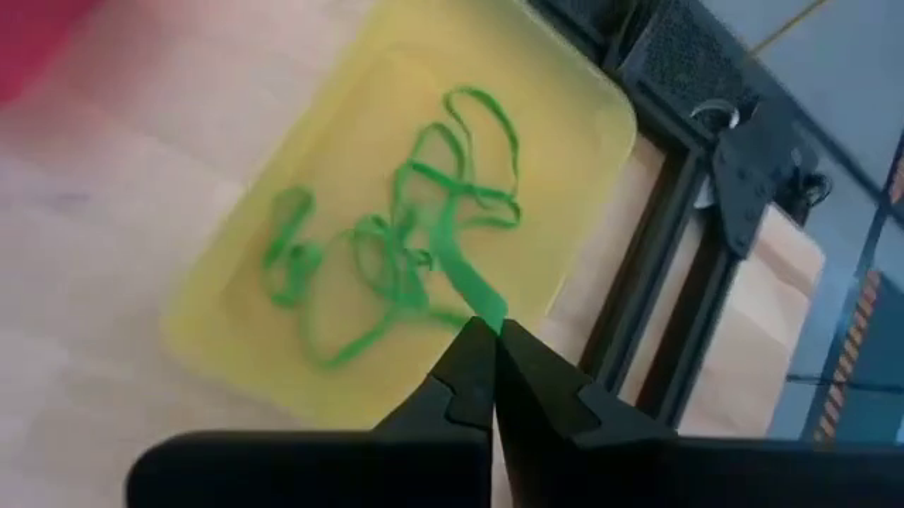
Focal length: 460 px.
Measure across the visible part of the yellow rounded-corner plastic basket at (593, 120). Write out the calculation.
Real span ≈ 25.2 cm
Edges: (289, 408), (553, 29)
Apparent span = √((553 − 289)² + (408 − 29)²) = 462 px
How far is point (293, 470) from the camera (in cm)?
3.5
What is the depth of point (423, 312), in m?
0.246
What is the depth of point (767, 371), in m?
0.357
